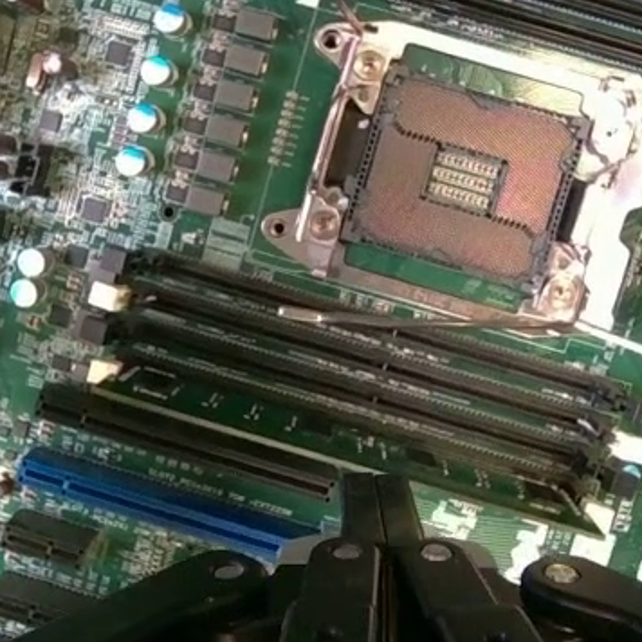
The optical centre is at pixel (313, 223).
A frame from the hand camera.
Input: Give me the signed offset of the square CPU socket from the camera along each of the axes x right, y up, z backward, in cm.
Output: (4.3, 1.2, -20.5)
